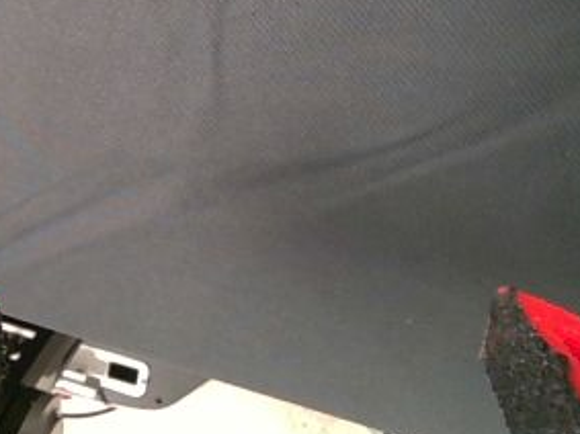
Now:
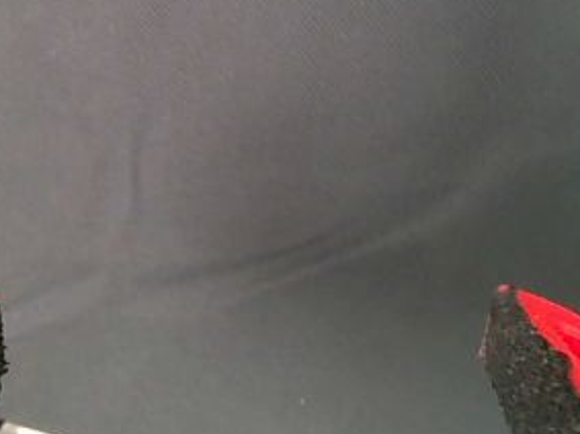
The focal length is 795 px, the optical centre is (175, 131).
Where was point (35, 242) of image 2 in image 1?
[102, 136]
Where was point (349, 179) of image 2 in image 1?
[477, 55]
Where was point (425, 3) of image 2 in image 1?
out of view
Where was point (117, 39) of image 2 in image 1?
out of view
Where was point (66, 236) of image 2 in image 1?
[137, 129]
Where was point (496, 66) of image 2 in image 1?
out of view
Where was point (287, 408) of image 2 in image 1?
[392, 328]
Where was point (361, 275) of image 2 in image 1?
[487, 173]
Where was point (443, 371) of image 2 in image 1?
out of view
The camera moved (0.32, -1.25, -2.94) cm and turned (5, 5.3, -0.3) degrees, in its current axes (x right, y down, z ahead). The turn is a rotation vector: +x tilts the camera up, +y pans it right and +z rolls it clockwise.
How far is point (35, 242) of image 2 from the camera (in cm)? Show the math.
Same point in image 1: (102, 136)
Lens distortion: small
With the camera's turn undone = (102, 136) rotated by (-5, -5.3, 0.3) degrees = (26, 206)
Disparity in y = 206 - 242 = -36 px
Pixels from centre = 206 - 131 = 75 px
Depth = (focal length * move down - pixels from centre * move ahead) / disparity = (795 * (-1.25) - 75 * (-2.94)) / (-36) = (-993.75 - (-220.5)) / (-36) = -773.25 / (-36) = 21.5 cm
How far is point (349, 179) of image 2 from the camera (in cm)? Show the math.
Same point in image 1: (477, 55)
Lens distortion: small
With the camera's turn undone = (477, 55) rotated by (-5, -5.3, 0.3) degrees = (395, 127)
Disparity in y = 127 - 179 = -52 px
Pixels from centre = 127 - 131 = -4 px
Depth = (focal length * move down - pixels from centre * move ahead) / disparity = (795 * (-1.25) - (-4) * (-2.94)) / (-52) = (-993.75 - 11.76) / (-52) = -1005.51 / (-52) = 19.3 cm
